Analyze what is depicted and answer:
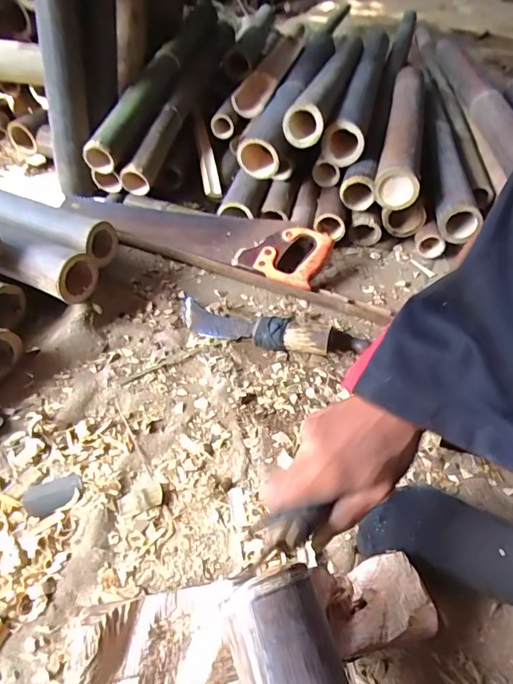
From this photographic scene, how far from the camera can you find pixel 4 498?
1.592 feet

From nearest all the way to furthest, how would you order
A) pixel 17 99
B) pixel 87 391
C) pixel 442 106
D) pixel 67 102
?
pixel 87 391 < pixel 67 102 < pixel 442 106 < pixel 17 99

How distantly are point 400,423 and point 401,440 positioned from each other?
1.4cm

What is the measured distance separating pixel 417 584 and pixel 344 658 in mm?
89

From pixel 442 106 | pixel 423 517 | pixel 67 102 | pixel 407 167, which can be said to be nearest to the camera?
pixel 423 517

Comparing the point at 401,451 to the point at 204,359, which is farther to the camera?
the point at 204,359

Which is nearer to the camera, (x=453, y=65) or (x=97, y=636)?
(x=97, y=636)

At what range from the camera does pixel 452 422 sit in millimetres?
346

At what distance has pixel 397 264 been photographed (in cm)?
82.5

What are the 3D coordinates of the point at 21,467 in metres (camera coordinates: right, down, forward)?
(-0.268, 0.144, 0.510)

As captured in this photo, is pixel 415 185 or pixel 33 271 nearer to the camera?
pixel 33 271

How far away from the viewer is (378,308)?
0.734m

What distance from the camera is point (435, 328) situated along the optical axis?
1.126ft

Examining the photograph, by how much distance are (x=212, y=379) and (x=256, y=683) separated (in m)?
0.365

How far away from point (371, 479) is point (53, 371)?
0.459 meters

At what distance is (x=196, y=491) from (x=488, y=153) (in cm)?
93.3

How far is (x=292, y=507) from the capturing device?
34.7 centimetres

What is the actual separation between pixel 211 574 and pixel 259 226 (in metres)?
0.556

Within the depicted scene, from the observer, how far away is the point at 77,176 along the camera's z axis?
93.5cm

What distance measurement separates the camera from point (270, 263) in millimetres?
749

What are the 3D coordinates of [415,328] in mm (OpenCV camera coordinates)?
(124, -11, 348)

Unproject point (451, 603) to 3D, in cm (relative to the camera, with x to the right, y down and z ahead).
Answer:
(18.8, 25.3, 43.3)

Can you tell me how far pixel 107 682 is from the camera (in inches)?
14.07
